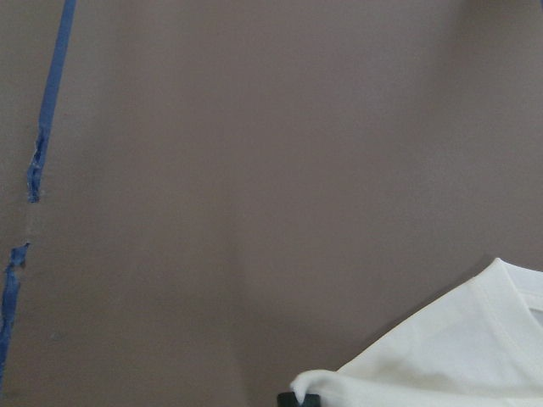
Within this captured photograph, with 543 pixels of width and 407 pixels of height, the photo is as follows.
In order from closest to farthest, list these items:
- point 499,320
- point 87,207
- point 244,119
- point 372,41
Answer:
point 499,320
point 87,207
point 244,119
point 372,41

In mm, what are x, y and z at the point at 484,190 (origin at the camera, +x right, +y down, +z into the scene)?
(142, -10, 265)

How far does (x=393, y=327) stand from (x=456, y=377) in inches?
1.62

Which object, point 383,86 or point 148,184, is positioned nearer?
point 148,184

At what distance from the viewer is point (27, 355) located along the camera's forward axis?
224 mm

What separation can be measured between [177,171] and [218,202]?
36 mm

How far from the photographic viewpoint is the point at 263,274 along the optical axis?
9.58 inches

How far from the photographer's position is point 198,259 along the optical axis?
24.6cm

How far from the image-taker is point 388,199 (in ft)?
0.857

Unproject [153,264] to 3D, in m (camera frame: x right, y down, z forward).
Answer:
(-0.073, 0.037, 0.244)

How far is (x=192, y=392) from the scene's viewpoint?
0.721ft

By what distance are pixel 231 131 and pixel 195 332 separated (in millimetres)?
137

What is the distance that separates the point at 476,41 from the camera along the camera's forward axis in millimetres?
313

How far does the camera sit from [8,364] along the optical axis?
223mm

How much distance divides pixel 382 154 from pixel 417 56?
9.4 cm

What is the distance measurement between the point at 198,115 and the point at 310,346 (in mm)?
173

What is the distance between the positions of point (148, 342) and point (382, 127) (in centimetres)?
20.9

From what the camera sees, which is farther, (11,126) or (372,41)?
(372,41)

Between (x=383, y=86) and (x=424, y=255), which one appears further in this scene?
(x=383, y=86)

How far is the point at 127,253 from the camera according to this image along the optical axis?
24.6cm

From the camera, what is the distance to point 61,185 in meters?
0.262

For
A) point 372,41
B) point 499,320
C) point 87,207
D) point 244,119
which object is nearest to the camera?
point 499,320

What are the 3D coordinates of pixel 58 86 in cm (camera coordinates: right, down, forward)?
(-15.6, -8.7, 28.9)
